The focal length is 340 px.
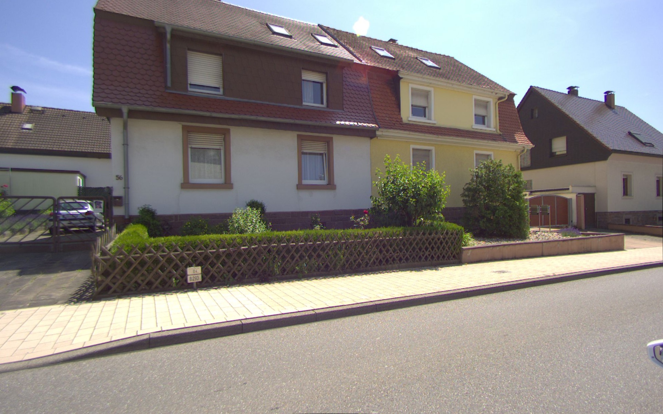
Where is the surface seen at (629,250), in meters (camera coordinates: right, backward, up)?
(10.27, -11.81, -1.36)

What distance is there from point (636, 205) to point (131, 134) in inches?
1108

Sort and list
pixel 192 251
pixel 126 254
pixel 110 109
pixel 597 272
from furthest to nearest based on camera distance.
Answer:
pixel 110 109 > pixel 597 272 > pixel 192 251 > pixel 126 254

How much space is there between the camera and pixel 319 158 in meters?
12.5

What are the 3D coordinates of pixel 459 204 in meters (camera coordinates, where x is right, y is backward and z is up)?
(5.51, -14.98, 0.22)

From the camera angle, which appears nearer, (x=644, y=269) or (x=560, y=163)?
(x=644, y=269)

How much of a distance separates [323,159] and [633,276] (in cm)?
917

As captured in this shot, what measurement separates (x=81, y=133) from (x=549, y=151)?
1276 inches

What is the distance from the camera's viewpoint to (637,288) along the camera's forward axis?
6.68 meters

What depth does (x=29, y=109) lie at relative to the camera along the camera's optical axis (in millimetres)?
24112

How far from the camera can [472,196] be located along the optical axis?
511 inches

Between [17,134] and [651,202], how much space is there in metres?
41.7

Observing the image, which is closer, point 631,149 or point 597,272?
point 597,272

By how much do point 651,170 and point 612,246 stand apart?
15.4 m

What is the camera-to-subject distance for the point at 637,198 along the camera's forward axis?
2195 cm

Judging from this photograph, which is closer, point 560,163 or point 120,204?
point 120,204

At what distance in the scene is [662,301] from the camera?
578 centimetres

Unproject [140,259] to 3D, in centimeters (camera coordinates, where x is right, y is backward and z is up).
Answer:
(-327, -573, -82)

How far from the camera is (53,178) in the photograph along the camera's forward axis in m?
19.7

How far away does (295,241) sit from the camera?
6.92 m

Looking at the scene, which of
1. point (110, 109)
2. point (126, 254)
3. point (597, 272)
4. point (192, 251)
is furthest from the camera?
point (110, 109)

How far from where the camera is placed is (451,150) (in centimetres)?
1475

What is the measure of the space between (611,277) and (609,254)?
12.8ft
